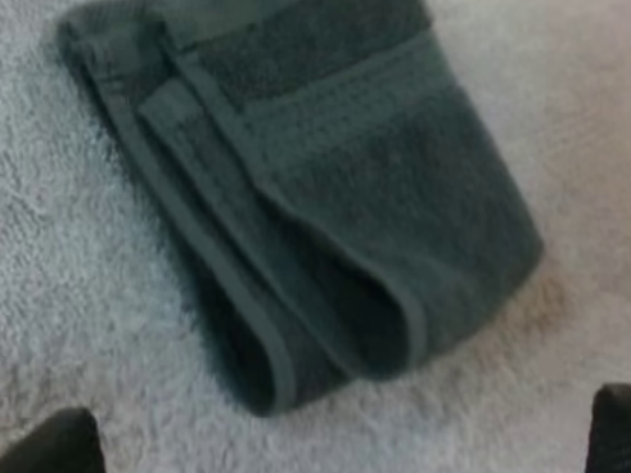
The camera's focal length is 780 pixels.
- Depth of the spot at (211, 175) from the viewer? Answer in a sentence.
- The camera is separated from the spot at (211, 175) by 9.1 inches.
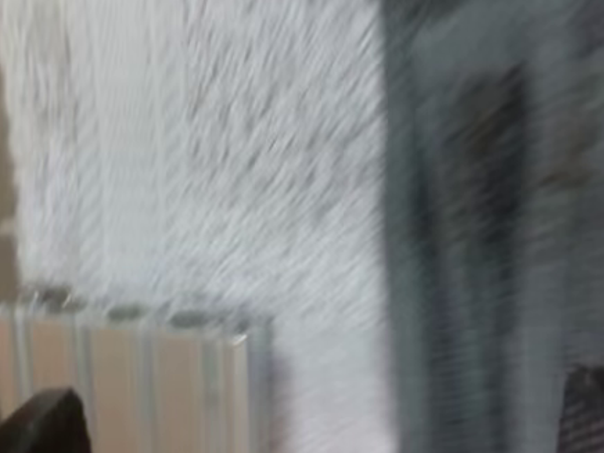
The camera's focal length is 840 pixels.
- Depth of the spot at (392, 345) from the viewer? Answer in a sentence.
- The camera is separated from the spot at (392, 345) by 6.8 inches.
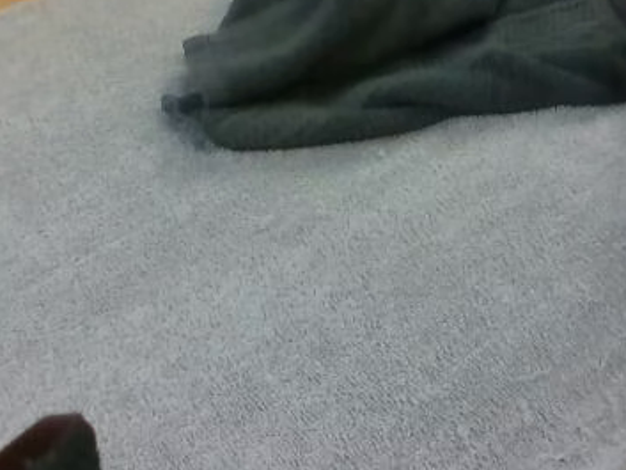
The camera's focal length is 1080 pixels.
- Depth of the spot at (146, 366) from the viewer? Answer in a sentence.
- The camera is separated from the spot at (146, 366) by 17.9 inches.
